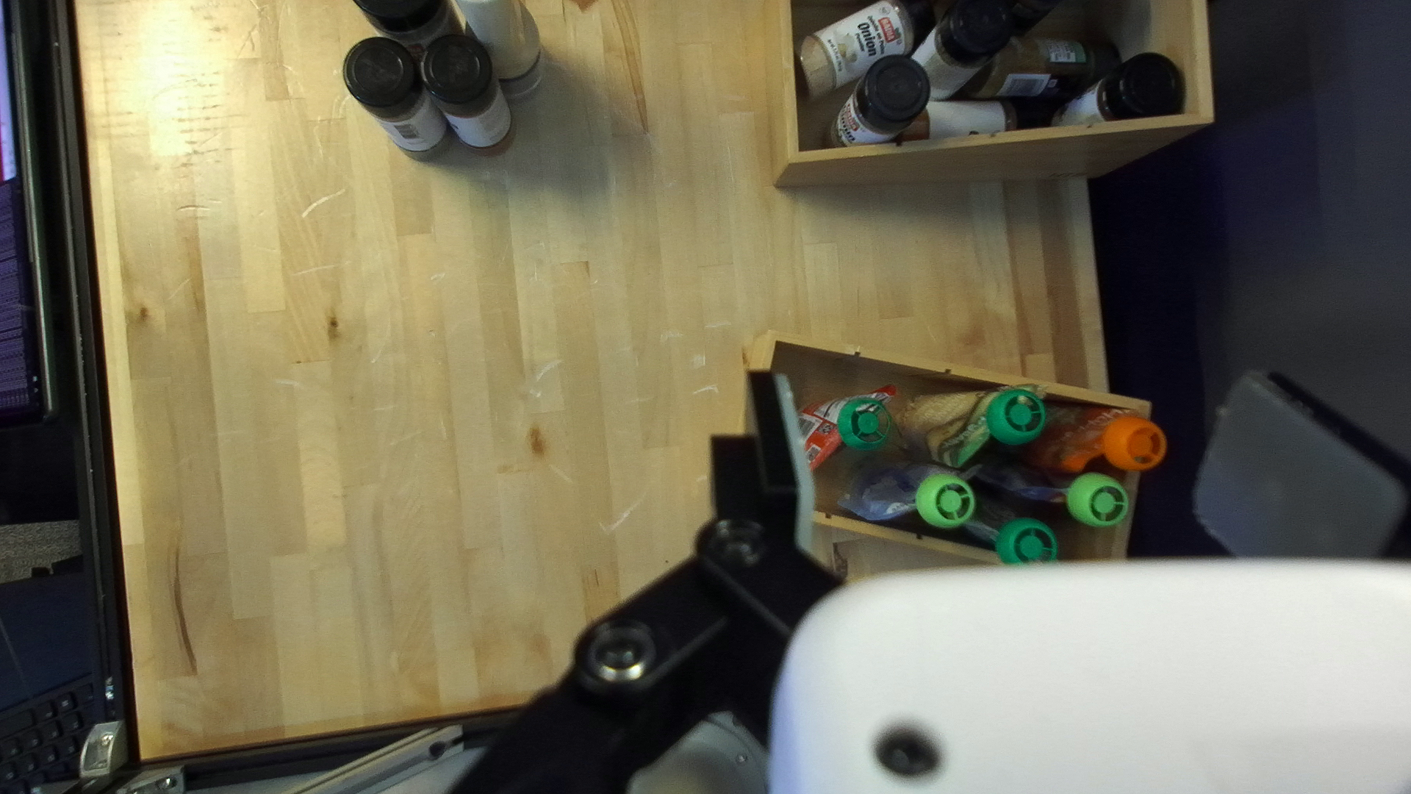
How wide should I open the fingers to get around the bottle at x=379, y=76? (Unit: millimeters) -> About 36 millimeters across.
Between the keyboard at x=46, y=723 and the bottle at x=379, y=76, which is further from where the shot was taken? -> The keyboard is farther.
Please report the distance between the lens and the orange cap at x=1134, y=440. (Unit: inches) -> The depth is 17.7 inches.
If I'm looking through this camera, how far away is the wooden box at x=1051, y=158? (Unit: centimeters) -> The wooden box at x=1051, y=158 sits about 57.0 centimeters away.
